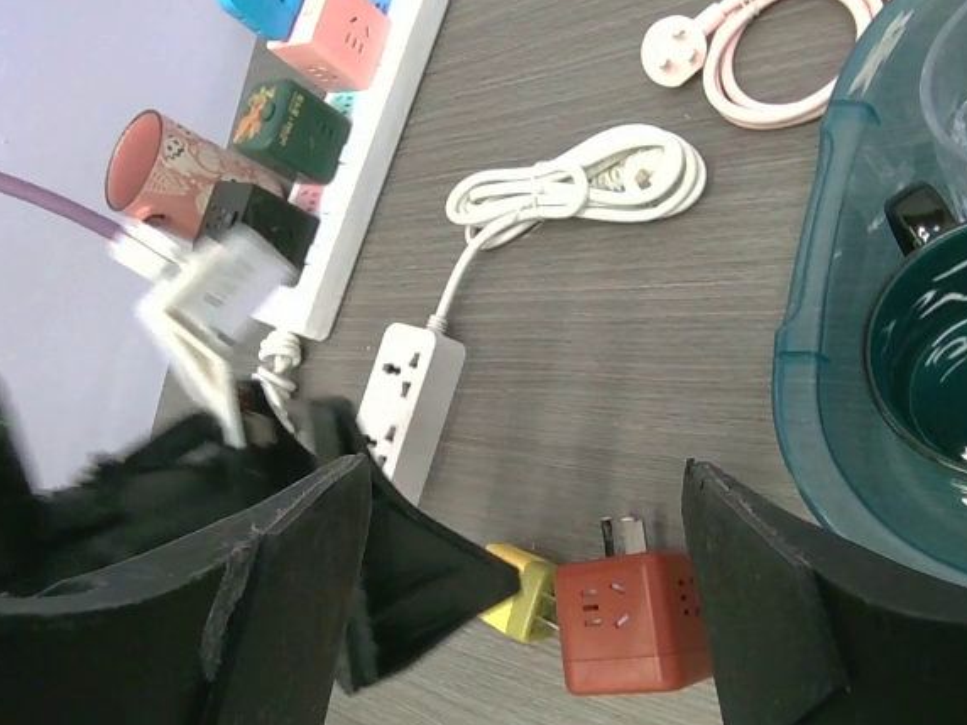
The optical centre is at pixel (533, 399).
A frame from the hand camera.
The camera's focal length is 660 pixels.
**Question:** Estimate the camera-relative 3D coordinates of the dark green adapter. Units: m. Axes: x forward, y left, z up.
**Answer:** 0.482, 0.175, 0.200

